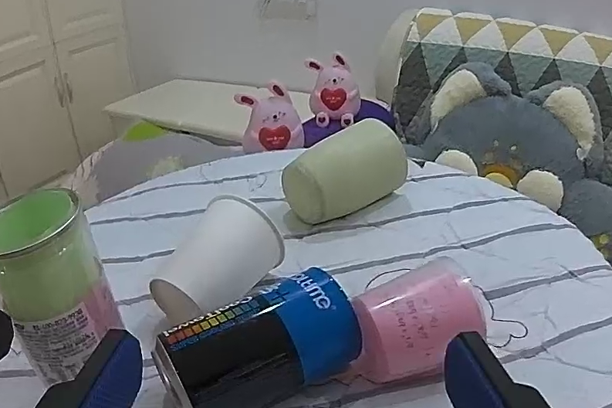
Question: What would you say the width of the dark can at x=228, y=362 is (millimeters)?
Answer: I'd put it at 60 mm.

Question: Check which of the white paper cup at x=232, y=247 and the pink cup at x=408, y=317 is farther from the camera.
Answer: Looks like the white paper cup.

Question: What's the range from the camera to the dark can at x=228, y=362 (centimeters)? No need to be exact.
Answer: About 24 cm.

